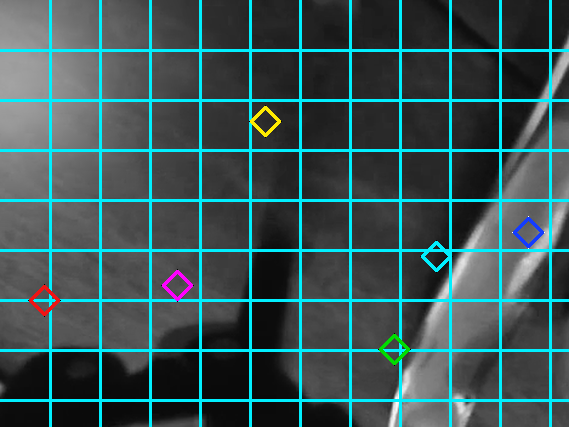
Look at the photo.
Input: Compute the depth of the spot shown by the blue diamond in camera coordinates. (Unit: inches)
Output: The spot shown by the blue diamond is at a depth of 5.5 in.
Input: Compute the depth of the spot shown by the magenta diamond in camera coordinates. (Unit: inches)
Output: From where the picture was taken, the spot shown by the magenta diamond is about 7.0 in away.
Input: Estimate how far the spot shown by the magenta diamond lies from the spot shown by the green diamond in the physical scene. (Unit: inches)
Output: A straight line from the spot shown by the green diamond to the spot shown by the magenta diamond would be 1.8 in long.
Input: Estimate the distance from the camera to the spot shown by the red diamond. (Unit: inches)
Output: The depth of the spot shown by the red diamond is 7.5 in.
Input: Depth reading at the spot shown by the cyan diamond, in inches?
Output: Seen from the camera, the spot shown by the cyan diamond lies at a depth of 6.2 in.
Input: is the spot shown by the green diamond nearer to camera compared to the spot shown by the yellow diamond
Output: no
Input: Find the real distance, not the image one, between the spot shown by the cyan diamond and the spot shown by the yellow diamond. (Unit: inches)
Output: A string stretched from the spot shown by the cyan diamond to the spot shown by the yellow diamond would measure 1.6 in.
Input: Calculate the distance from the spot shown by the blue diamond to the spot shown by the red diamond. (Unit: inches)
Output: Straight-line distance, the spot shown by the blue diamond to the spot shown by the red diamond: 4.1 in.
